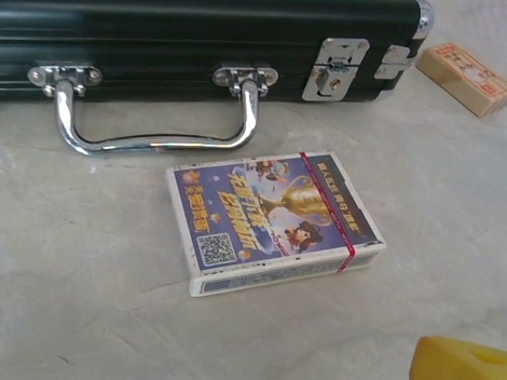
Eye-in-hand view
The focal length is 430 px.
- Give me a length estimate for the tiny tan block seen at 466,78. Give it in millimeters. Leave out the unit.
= 63
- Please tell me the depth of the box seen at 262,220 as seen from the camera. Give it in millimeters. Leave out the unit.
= 187
